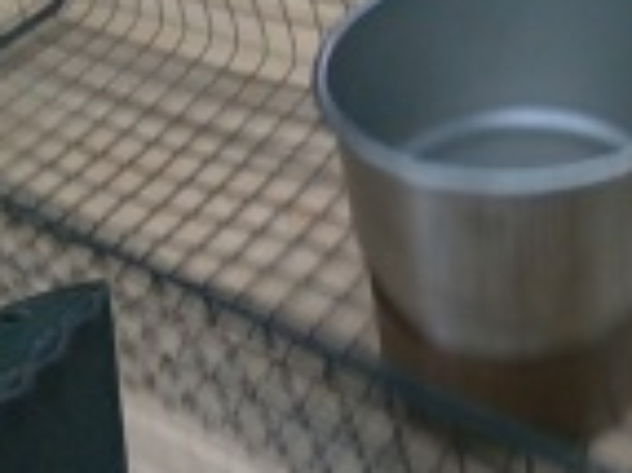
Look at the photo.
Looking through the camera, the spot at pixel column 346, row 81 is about 201mm away.
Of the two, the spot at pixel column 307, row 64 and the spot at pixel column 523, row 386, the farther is the spot at pixel column 307, row 64.
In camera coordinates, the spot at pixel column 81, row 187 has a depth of 323mm.
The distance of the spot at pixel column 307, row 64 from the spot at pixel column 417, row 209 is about 194mm.
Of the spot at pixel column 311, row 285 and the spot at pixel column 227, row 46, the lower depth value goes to the spot at pixel column 311, row 285.
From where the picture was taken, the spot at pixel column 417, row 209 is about 170mm away.
